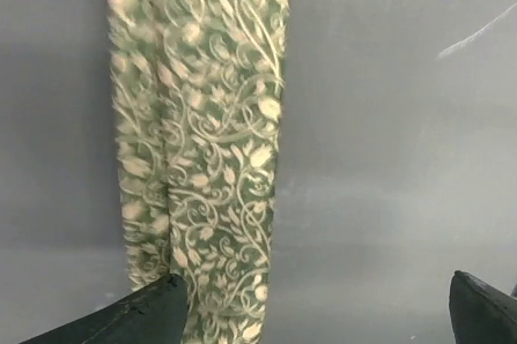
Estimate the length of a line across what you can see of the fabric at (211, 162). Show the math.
Physical span ≈ 4.2 cm
Edge pixels: (119, 162), (274, 162)
Span in the image = 274 - 119 = 155 px
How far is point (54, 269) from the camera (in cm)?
15.6
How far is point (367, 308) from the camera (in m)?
0.203
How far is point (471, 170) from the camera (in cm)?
17.3
